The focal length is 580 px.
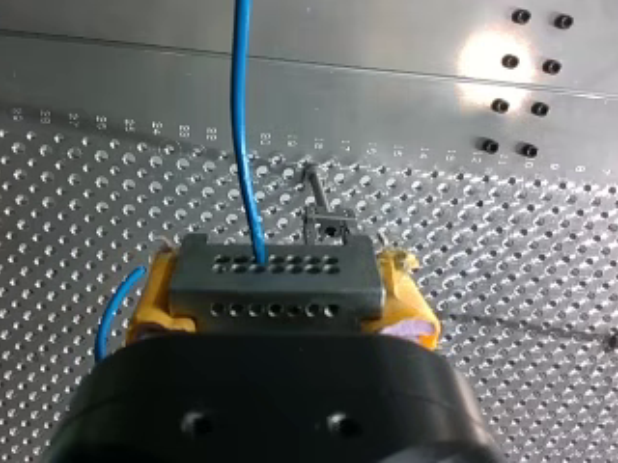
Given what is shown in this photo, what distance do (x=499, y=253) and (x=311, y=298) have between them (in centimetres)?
39.2

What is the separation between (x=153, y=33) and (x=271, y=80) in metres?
0.087

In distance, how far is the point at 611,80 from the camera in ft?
1.436

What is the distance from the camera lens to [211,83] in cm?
41.8

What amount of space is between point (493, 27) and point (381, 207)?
14.8 cm

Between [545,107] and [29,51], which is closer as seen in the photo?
[29,51]

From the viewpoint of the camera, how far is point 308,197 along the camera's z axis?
1.485ft

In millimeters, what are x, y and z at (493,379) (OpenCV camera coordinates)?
(163, 131, 523)

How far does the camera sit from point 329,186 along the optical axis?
45.1cm

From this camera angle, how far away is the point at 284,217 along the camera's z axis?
45.6cm

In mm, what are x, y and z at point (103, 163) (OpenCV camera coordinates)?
(-154, -51, 431)

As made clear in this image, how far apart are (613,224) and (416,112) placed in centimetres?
18.8

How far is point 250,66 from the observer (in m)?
0.415

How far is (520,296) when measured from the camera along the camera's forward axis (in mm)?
495

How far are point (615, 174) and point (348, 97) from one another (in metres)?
0.216

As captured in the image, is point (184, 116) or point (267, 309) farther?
point (184, 116)

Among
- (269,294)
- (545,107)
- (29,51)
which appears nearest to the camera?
(269,294)

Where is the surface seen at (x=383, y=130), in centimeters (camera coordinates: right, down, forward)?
(5.5, -7.5, 43.8)

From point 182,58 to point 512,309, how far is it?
0.335 metres

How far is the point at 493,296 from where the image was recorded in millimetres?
494

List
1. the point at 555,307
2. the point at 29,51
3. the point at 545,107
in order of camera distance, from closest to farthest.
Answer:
the point at 29,51 < the point at 545,107 < the point at 555,307

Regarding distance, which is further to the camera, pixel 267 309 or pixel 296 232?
pixel 296 232

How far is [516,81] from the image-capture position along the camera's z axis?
43.4cm
